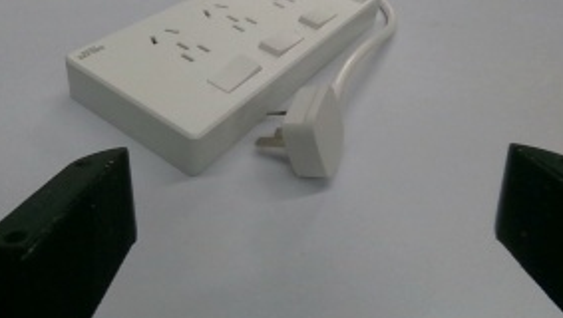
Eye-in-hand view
The z-distance from the camera to the strip at column 231, row 52 is 23.1 cm.
Measured from the camera, pixel column 548, row 229 is 8.5 cm away.
The camera is separated from pixel column 239, row 239 by 18.0 cm.
In the real scene, pixel column 217, row 265 and the strip at column 231, row 52 are separated by 11.6 cm, point to point.
Measured from the camera, pixel column 542, row 263 is 8.8 cm away.
From the viewpoint of this photo, pixel column 34, row 60 is 23.7 cm away.
Depth-wise, of pixel column 446, row 58 and pixel column 217, row 265, the nearer is pixel column 217, row 265.
